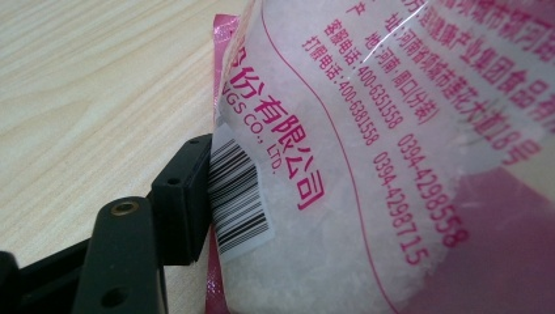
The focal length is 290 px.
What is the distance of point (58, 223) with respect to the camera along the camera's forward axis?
10.2 centimetres

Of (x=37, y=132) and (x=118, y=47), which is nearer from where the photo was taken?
(x=37, y=132)

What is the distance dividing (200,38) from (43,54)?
0.08 meters

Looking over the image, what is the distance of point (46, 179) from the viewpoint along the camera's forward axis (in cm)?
11.0

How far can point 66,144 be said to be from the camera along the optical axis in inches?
4.62

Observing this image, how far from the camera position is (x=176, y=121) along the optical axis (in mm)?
123

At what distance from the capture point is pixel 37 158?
0.374ft

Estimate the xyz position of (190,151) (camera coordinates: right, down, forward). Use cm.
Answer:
(-2.7, -0.2, 8.8)

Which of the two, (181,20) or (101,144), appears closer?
(101,144)

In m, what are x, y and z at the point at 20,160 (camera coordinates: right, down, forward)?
(-0.104, 0.001, 0.114)

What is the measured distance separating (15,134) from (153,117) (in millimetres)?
58

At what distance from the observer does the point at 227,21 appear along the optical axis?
5.95 inches

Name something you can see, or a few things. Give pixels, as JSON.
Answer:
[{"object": "bag", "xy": [365, 131]}]

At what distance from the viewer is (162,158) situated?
4.48 inches

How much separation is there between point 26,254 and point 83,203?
0.02 m

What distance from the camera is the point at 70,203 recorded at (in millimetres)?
106

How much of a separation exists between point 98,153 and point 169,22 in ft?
0.27

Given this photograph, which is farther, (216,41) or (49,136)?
(216,41)
